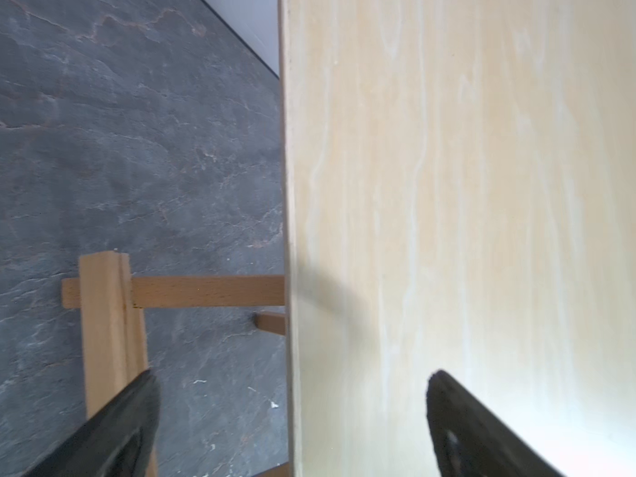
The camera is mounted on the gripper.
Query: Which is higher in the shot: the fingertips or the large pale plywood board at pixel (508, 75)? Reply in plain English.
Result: In the shot, the large pale plywood board at pixel (508, 75) appears higher than the fingertips.
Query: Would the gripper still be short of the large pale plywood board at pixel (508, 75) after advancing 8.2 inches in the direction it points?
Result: no
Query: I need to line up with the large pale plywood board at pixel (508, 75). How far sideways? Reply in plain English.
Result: Centering the tool tip on the large pale plywood board at pixel (508, 75) calls for a sideways translation of 10.5 centimetres right.
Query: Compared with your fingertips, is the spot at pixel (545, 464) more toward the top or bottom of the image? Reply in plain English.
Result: The spot at pixel (545, 464) is closer to the bottom edge than the fingertips.
